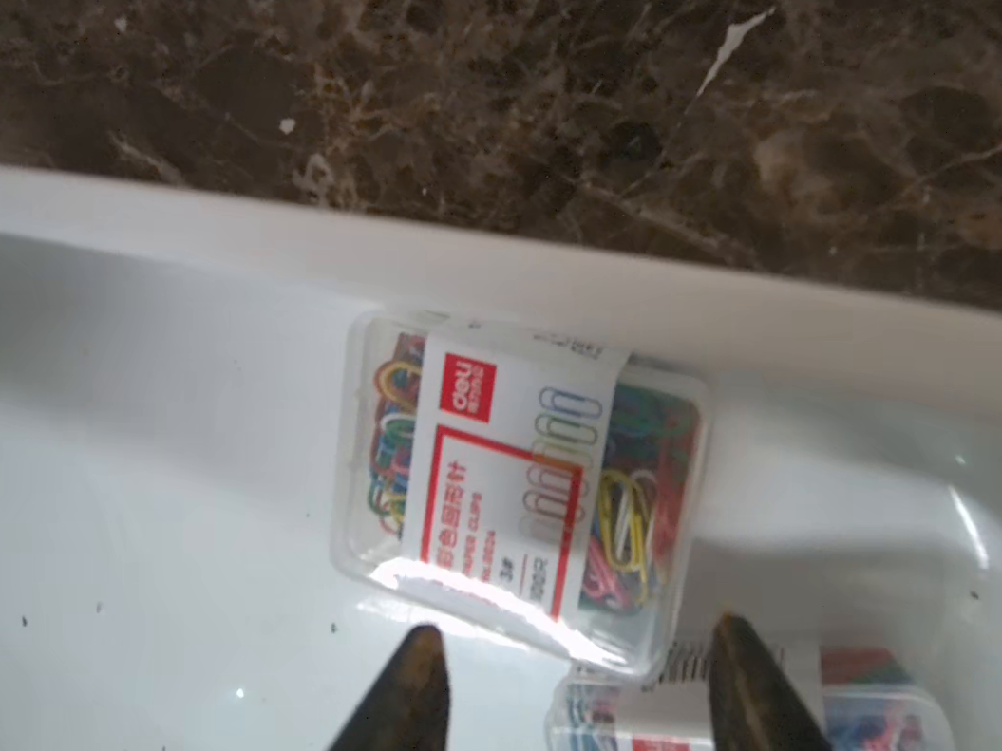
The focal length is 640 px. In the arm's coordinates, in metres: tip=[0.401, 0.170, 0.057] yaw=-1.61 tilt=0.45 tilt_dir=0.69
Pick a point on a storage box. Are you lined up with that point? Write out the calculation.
Storage box: pixel (557, 265)
Where the gripper would land: (611, 598)
Gap right in the image ≈ 0.007 m (measured parallel to the ground, though from here the point appears left of the landing spot)
Gap up in the image ≈ 0.057 m
Image right, in the arm's axes = (cos(yaw), sin(yaw)) = (cos(-1.61), sin(-1.61)) = (-0.039, -0.999)
Image up, in the arm's axes = (-sin(yaw), cos(yaw)) = (0.999, -0.039)
Move = gap right × image right + gap up × image up = 0.007 × (-0.039, -0.999) + 0.057 × (0.999, -0.039) = (0.057, -0.009) m
Goal = tip + move = (0.401, 0.170) + (0.057, -0.009) = (0.458, 0.161) m
Distance to move = √(0.057² + (-0.009)²) = 0.058 m
Lined up (within 0.02 m)? 0.058 ≥ 0.02, so no
